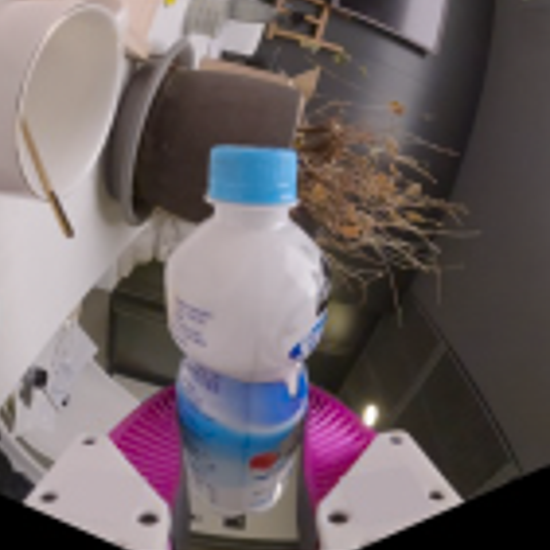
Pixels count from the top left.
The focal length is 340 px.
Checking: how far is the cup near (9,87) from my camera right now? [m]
0.065 m
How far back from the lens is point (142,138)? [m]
0.351 m
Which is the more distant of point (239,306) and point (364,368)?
point (364,368)
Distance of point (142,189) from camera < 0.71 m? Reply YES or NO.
YES
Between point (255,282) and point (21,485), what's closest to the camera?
point (255,282)
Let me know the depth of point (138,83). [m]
0.309 m
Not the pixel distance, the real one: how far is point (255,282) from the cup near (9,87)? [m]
0.094 m
